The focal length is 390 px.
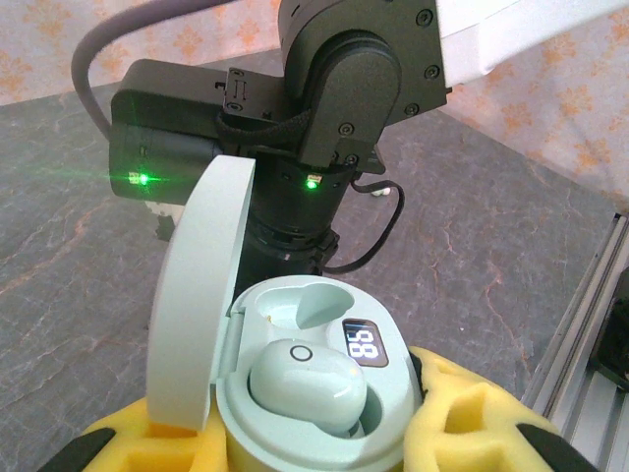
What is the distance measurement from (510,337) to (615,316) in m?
0.146

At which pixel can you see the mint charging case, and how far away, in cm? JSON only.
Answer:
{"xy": [295, 447], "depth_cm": 5.9}

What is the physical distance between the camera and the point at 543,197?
23.61 inches

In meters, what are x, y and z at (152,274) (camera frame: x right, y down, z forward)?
(-0.153, 0.037, 0.376)

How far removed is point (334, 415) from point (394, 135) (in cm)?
63.9

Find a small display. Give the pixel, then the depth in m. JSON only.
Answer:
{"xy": [366, 344], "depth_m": 0.082}

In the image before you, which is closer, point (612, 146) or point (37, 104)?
point (37, 104)

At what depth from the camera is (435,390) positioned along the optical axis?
0.228 feet

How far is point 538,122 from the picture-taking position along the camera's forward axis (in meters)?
0.698

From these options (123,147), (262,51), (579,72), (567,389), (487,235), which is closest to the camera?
(123,147)

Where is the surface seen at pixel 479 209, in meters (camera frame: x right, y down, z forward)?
(0.240, -0.038, 0.546)

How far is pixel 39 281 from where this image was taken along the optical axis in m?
0.349

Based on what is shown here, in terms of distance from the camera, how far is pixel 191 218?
6.2 cm

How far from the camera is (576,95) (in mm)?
642

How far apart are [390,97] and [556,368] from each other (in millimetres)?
366

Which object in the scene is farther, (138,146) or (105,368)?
(105,368)

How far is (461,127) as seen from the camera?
722mm

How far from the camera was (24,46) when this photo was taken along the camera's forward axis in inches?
20.43

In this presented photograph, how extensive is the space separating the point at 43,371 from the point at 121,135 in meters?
0.228
